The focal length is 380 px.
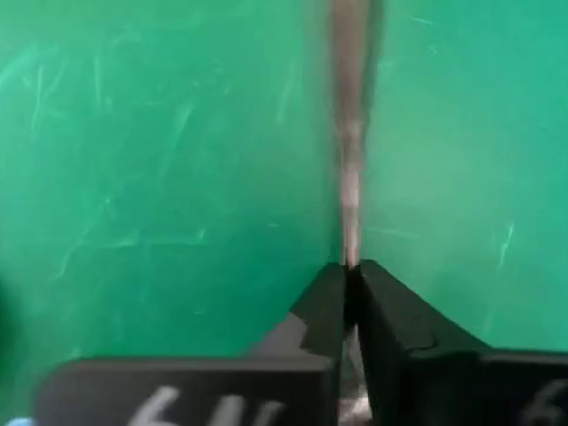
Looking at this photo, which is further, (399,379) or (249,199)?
(249,199)

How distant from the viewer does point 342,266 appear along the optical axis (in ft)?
0.322

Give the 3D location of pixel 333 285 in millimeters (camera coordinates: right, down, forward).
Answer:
(11, 16, 85)

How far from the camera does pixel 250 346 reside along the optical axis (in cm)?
10.0

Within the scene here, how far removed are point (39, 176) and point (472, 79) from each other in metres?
0.117

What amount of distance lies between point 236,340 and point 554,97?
0.362 feet

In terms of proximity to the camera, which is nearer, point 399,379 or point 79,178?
point 399,379

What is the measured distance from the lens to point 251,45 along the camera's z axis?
10.1cm

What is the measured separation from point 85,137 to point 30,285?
0.040m

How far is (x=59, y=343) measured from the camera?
0.099 metres

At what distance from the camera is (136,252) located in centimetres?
10.0

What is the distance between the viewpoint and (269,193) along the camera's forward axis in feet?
0.332

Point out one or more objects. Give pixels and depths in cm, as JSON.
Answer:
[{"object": "thin dark metal spoon handle", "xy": [347, 142], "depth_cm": 10.2}]

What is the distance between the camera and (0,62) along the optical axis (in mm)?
100

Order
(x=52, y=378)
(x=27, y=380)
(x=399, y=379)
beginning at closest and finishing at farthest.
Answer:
(x=52, y=378), (x=399, y=379), (x=27, y=380)

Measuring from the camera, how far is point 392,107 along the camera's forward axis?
102 millimetres

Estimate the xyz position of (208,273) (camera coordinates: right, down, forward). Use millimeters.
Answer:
(-19, 16, 101)

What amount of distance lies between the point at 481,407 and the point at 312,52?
9.0cm
